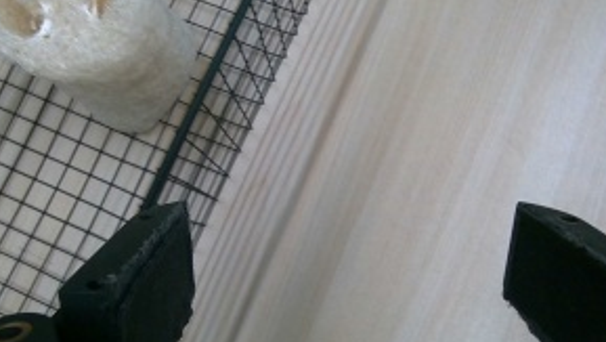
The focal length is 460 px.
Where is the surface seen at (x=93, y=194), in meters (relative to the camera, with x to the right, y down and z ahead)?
(-0.104, 0.012, 0.227)

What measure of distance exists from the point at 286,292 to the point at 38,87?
167mm

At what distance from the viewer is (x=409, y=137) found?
0.22 m

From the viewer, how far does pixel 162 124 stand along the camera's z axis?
0.23 metres

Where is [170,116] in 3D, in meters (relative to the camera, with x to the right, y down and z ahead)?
(-0.066, -0.027, 0.231)

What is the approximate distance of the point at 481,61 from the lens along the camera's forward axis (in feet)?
0.74

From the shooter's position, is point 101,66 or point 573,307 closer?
point 573,307

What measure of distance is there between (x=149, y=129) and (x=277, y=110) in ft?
0.21

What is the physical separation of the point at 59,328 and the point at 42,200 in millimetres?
191

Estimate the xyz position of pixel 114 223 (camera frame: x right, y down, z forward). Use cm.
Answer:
(-9.3, 2.6, 22.4)

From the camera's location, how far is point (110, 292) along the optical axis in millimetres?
63

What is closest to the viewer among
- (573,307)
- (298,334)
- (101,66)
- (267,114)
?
(573,307)

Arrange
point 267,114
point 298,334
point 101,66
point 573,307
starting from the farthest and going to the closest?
1. point 267,114
2. point 298,334
3. point 101,66
4. point 573,307

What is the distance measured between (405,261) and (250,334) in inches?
3.16

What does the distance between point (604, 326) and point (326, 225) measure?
0.499ft

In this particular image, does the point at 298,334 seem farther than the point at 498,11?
No

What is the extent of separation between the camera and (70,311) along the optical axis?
6.2cm

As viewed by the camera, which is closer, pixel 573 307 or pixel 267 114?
pixel 573 307

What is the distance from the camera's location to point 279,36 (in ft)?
0.78

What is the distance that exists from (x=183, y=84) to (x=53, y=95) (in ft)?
0.26

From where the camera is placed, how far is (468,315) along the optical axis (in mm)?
203

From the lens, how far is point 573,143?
215 millimetres

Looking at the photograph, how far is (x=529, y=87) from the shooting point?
0.22 m
